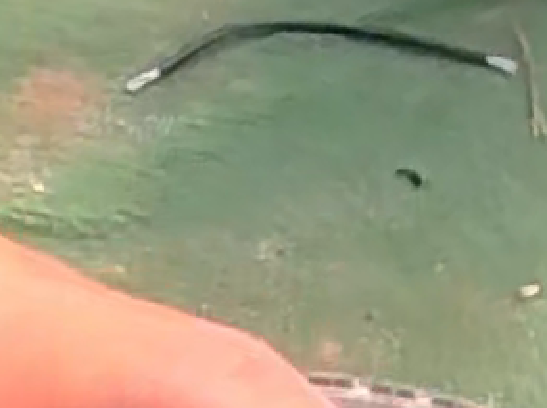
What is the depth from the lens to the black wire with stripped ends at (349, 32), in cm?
71.3
